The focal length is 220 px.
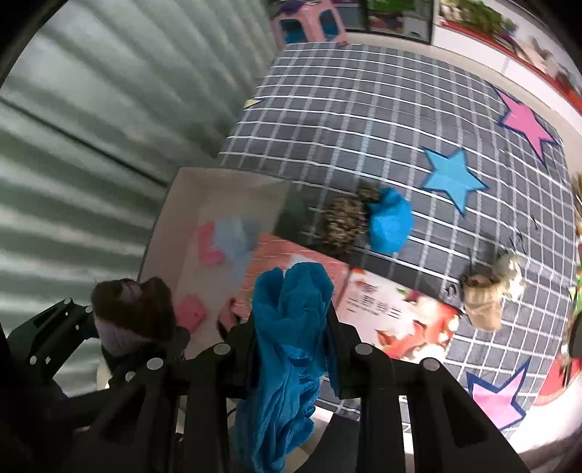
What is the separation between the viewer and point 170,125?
2.289ft

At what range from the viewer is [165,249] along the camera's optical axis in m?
0.333

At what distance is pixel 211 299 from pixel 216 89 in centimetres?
98.2

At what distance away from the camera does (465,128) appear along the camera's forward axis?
11.04 inches

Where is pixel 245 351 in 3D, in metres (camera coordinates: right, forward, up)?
(-0.018, 0.078, -0.039)

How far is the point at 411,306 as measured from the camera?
22.0 cm

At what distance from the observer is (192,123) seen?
2.614 feet

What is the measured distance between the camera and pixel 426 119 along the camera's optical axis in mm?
304

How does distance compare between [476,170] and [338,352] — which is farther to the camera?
[476,170]

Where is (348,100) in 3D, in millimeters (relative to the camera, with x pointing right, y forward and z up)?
(105, 352, 281)

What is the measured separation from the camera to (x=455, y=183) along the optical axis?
11.05 inches

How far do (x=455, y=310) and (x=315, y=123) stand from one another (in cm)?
37.0

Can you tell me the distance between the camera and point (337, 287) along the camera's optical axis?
172 millimetres

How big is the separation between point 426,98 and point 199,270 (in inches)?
21.48

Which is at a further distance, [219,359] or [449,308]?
[449,308]

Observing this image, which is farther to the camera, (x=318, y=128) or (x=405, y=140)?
(x=318, y=128)

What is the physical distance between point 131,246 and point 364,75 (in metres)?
0.960

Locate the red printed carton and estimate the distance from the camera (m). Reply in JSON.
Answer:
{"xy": [400, 313], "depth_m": 0.222}
